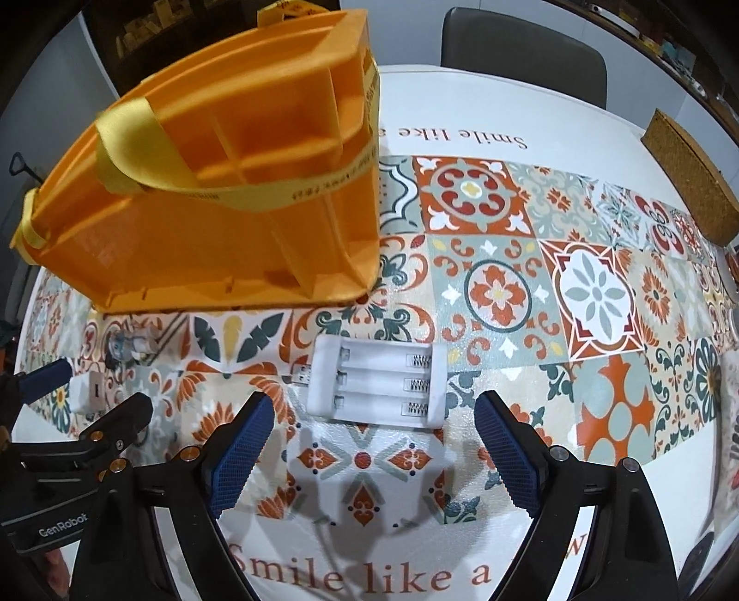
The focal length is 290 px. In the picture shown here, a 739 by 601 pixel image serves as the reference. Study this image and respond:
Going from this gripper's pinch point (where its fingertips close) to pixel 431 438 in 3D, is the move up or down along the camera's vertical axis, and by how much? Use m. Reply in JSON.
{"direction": "down", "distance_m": 0.032}

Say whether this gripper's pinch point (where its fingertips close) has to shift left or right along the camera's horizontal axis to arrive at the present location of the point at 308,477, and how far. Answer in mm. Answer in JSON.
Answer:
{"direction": "left", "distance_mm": 40}

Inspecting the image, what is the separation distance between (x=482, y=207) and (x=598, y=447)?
206mm

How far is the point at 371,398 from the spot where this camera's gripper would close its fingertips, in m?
0.027

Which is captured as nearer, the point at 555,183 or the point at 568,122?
the point at 555,183

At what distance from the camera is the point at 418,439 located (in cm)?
15.1

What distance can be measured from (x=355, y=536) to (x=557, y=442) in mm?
137

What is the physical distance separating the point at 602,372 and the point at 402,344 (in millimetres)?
151

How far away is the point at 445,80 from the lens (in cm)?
32.0

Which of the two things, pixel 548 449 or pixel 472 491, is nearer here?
pixel 548 449

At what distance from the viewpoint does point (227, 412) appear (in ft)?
0.532

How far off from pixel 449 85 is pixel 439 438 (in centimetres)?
45.7

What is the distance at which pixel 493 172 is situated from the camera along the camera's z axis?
228mm

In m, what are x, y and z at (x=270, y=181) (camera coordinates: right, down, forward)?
(-0.035, -0.046, 0.083)

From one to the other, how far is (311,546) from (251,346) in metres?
0.136

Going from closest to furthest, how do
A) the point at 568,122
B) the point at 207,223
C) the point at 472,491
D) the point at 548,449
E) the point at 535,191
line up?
the point at 548,449 → the point at 207,223 → the point at 472,491 → the point at 535,191 → the point at 568,122

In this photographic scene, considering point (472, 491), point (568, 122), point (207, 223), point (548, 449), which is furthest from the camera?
point (568, 122)

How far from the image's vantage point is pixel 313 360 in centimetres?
15.4

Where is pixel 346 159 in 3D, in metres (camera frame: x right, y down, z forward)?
(-0.010, -0.058, 0.092)

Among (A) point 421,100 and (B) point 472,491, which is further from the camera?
(A) point 421,100

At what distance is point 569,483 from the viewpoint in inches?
2.18

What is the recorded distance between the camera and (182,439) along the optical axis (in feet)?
0.509

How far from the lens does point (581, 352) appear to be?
161 mm

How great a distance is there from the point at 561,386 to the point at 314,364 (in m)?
0.157

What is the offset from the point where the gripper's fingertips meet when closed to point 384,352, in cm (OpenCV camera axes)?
(0.5, -1.7, 3.4)

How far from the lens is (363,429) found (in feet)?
0.509

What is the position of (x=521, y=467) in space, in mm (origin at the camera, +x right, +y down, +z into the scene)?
(45, 46, 70)
